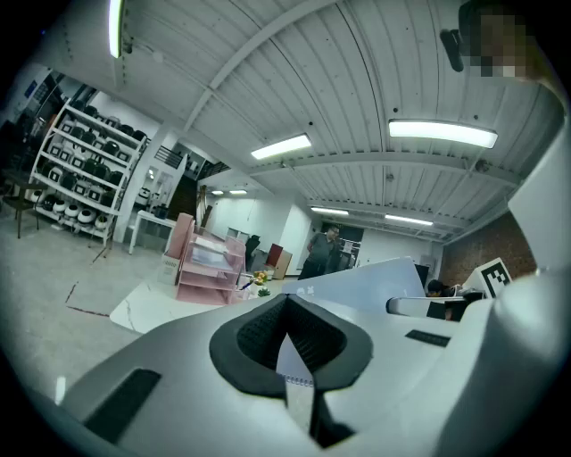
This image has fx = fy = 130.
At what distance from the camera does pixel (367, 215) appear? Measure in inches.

159.9 inches

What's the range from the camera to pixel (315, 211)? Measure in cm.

497.8 centimetres

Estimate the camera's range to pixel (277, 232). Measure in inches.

161.5 inches

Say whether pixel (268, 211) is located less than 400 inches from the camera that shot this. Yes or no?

Yes

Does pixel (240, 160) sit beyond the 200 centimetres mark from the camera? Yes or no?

Yes

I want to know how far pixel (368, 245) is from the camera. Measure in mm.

4347 millimetres

